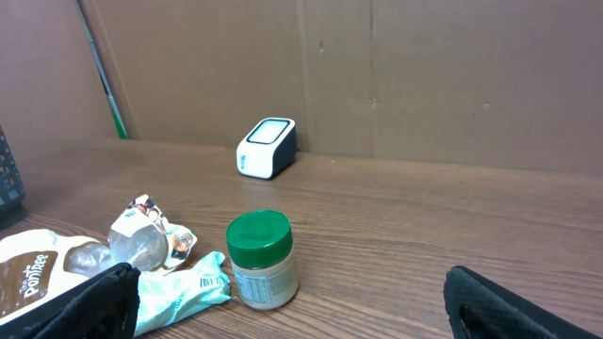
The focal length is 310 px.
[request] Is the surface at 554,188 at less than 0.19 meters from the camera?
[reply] Nope
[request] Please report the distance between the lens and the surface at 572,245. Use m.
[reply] 0.36 meters
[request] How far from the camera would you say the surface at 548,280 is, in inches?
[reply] 12 inches
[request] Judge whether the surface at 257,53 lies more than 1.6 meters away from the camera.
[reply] Nope
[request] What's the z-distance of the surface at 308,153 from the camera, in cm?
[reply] 70 centimeters
